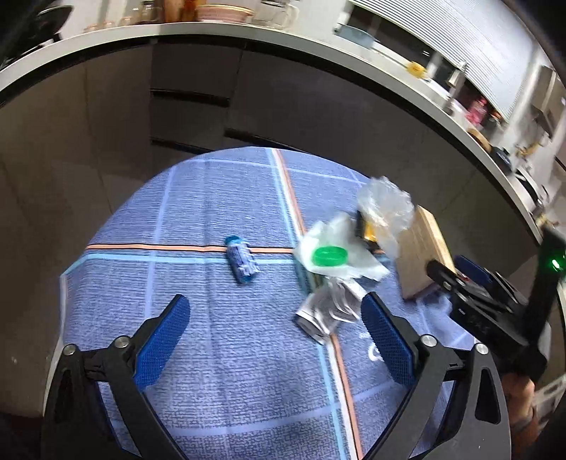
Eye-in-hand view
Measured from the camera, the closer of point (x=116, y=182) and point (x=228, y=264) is point (x=228, y=264).
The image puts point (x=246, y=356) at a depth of 15.6 cm.
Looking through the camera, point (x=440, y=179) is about 69.7 cm away.
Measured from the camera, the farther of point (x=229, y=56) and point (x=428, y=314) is point (x=229, y=56).
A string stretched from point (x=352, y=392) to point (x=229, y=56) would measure 83.6 cm.
